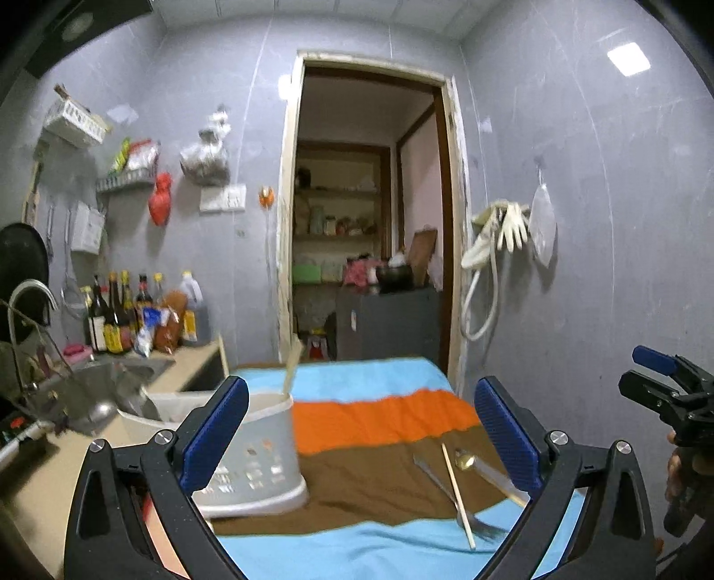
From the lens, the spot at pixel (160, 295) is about 0.810 m away.
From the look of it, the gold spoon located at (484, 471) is 0.278 m from the camera.
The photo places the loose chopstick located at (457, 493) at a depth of 0.239 m.
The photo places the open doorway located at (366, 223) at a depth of 2.336 m.
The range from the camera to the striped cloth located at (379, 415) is 0.454 m.
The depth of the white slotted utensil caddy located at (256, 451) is 0.211 m.
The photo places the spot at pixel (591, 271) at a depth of 0.584 m.
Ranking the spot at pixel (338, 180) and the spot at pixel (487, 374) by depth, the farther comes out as the spot at pixel (338, 180).
